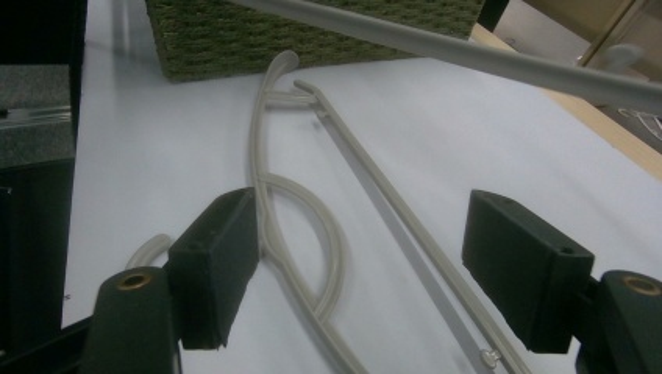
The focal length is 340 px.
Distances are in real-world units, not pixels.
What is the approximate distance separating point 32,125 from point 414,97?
1332mm

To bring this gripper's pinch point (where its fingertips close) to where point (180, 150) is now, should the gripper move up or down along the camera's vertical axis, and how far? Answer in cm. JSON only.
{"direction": "up", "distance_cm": 3.7}

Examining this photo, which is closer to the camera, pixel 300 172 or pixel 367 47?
pixel 300 172

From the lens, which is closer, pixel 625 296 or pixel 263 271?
pixel 625 296

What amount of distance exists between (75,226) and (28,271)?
0.154ft

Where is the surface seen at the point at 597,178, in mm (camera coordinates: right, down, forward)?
(256, -8, 323)

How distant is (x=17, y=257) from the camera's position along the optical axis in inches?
9.16

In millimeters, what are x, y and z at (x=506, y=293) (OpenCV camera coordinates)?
(43, 26, 83)

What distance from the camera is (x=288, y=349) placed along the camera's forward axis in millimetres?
190

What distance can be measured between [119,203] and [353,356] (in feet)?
0.617

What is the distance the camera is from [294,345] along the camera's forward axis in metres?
0.192

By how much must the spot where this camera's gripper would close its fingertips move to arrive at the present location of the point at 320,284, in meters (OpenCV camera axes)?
(-0.015, 0.056, 0.106)

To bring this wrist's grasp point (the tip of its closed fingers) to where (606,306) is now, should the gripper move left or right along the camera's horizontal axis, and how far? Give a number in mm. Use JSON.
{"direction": "right", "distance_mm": 42}

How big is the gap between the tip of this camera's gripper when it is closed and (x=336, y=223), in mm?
139

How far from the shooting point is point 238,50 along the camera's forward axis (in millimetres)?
338

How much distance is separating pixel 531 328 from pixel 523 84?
1.428 feet

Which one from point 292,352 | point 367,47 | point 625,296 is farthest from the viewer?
point 367,47

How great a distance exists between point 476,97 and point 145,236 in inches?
14.32

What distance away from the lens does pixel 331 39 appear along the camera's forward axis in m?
0.375

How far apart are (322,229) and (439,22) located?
318 mm

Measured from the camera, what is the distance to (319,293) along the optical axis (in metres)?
0.215

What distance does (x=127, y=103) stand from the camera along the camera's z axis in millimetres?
305

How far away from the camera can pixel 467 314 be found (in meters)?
0.218

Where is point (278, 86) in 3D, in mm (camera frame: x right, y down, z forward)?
(-54, -106, 356)

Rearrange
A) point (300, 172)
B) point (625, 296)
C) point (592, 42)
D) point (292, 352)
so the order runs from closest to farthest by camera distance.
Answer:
point (625, 296)
point (292, 352)
point (300, 172)
point (592, 42)

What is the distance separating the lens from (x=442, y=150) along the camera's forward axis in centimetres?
32.2

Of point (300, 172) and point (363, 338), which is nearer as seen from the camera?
point (363, 338)
